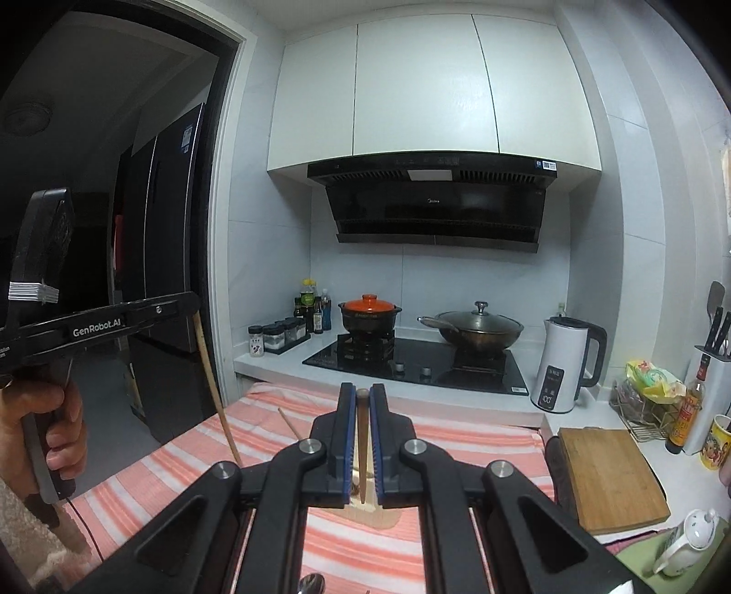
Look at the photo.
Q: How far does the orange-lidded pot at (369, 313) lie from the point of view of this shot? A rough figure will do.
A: approx. 994 millimetres
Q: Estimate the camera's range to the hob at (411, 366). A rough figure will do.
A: approx. 950 millimetres
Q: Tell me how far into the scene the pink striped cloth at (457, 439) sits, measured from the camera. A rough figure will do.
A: approx. 614 millimetres
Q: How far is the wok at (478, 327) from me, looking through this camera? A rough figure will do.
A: approx. 824 millimetres
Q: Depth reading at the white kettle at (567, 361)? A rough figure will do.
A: approx. 562 millimetres
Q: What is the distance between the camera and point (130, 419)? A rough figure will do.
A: approx. 1548 millimetres
